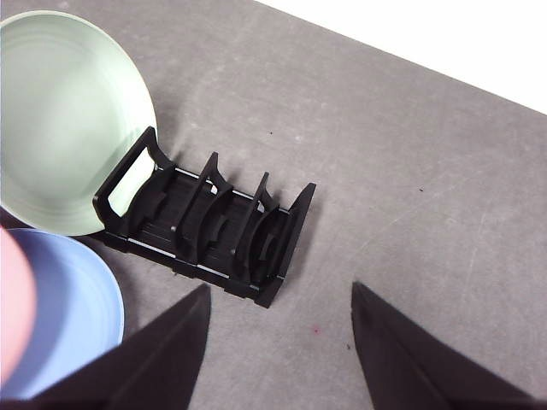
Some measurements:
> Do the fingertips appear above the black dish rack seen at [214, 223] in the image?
No.
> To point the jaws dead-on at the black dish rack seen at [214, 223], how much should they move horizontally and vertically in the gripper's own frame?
Left: 2.9 in and down: 4.1 in.
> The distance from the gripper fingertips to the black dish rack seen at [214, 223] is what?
About 12.5 in.
